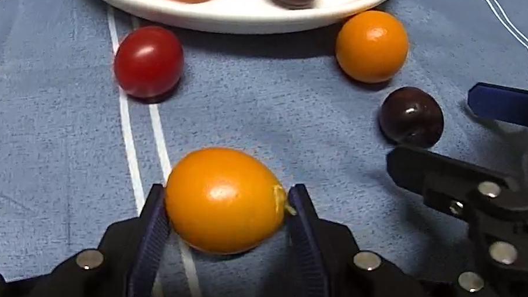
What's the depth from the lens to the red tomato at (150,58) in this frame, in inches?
6
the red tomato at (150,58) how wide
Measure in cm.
3
